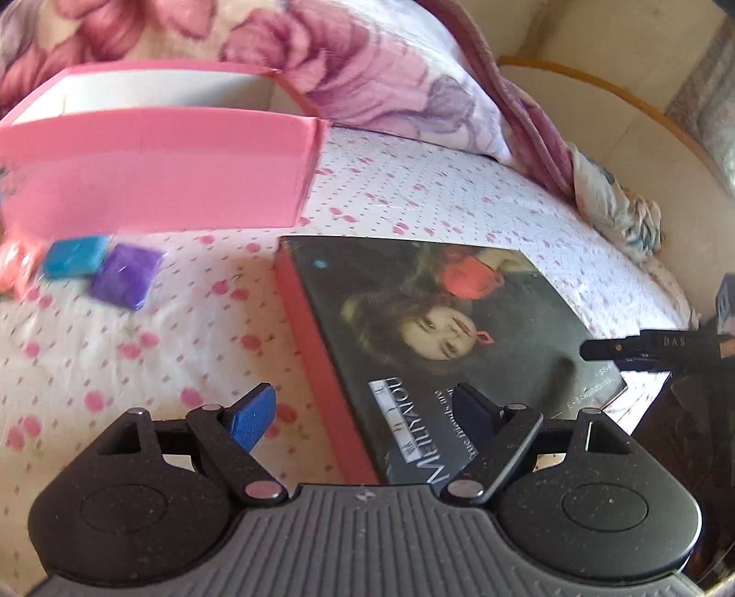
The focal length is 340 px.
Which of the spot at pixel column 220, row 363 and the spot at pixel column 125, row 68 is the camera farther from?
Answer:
The spot at pixel column 125, row 68.
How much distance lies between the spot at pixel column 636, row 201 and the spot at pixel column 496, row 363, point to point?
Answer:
The distance is about 961 mm.
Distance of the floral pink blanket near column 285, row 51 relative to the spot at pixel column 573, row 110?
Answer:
It's about 1184 mm.
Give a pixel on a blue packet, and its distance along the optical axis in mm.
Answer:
column 76, row 257, 177 mm
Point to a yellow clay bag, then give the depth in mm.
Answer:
No yellow clay bag in view, so I can't say.
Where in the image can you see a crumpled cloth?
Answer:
column 616, row 202
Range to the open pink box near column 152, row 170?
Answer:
It's 205 mm away.
